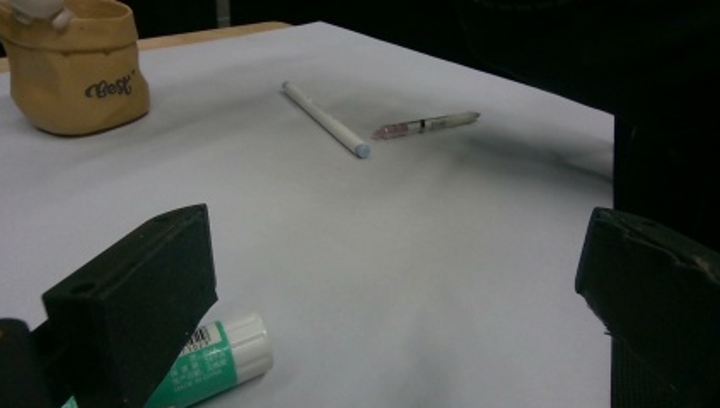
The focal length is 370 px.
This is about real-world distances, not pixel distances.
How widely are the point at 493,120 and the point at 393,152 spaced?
164 mm

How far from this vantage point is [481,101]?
1.520 ft

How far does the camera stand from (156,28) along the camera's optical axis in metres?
2.158

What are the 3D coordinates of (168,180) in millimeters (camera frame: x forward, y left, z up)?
(242, 126, 16)

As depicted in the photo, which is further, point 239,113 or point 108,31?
point 239,113

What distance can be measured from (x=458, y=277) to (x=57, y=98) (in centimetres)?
28.4

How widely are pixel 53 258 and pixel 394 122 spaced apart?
0.290 meters

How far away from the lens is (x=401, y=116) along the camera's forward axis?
0.387 meters

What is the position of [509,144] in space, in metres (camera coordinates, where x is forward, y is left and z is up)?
(0.375, -0.151, 0.060)

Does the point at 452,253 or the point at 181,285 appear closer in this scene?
the point at 181,285

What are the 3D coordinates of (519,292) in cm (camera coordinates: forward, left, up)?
(21.1, -9.1, -5.1)

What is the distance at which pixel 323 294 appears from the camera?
188mm

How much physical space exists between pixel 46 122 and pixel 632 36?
0.401m

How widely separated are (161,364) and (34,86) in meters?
0.270

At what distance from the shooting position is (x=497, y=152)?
35.4 centimetres

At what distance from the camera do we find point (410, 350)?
0.170 m

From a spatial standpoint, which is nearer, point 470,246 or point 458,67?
point 470,246

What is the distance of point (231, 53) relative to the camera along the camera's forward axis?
462 millimetres

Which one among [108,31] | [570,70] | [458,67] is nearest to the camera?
[108,31]

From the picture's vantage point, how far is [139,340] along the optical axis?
0.208 feet

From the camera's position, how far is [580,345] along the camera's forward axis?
7.41 inches

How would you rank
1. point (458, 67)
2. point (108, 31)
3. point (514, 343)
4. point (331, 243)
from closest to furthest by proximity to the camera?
1. point (514, 343)
2. point (331, 243)
3. point (108, 31)
4. point (458, 67)
